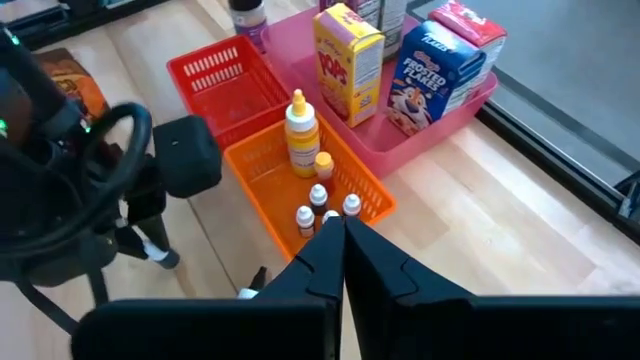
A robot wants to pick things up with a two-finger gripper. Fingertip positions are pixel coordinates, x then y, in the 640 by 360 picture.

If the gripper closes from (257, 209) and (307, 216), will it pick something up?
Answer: No

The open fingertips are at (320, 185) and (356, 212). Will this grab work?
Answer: No

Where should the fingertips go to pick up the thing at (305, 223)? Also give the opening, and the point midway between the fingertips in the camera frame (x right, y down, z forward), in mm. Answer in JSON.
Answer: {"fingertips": [[288, 229], [324, 222]], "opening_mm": 38, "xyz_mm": [-11, 48, 333]}

